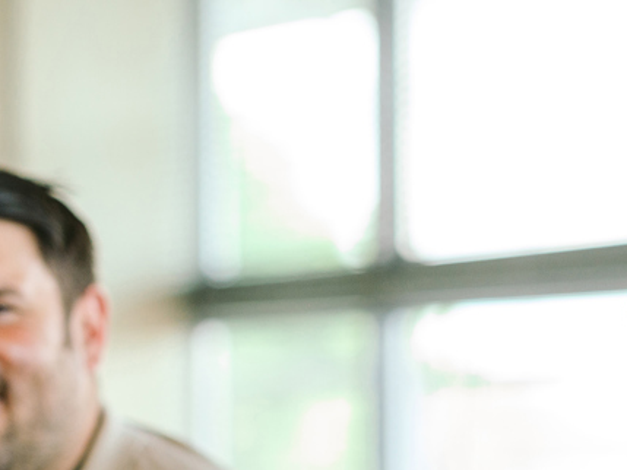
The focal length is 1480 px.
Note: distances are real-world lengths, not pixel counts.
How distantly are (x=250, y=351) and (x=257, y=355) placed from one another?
6 centimetres

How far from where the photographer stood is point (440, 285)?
4.35m

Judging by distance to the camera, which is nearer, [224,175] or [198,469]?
[198,469]

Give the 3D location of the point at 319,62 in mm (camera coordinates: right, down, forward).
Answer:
(22, -573, 4968)

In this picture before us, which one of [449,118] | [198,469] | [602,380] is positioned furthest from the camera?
[449,118]

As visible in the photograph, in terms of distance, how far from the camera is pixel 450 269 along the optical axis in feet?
14.1

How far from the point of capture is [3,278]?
8.78ft

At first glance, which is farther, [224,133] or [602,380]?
[224,133]

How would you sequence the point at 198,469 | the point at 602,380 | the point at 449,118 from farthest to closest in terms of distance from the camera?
1. the point at 449,118
2. the point at 602,380
3. the point at 198,469

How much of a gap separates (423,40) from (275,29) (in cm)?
80

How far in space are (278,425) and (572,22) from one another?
6.31ft

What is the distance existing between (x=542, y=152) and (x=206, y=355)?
6.28 ft

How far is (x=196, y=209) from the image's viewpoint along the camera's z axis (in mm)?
5557

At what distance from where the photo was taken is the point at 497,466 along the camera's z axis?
419cm

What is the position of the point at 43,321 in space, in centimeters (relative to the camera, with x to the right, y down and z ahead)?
(-46, 15, 269)

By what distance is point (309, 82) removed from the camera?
5.01 m

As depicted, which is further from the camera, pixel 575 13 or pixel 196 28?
pixel 196 28

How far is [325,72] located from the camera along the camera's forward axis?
493 centimetres

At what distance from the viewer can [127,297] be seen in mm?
5504

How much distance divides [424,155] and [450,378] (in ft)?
2.24

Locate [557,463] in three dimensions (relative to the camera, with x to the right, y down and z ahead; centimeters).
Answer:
(65, 61, 393)

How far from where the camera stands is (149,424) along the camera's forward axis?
548 cm

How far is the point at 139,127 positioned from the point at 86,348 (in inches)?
113
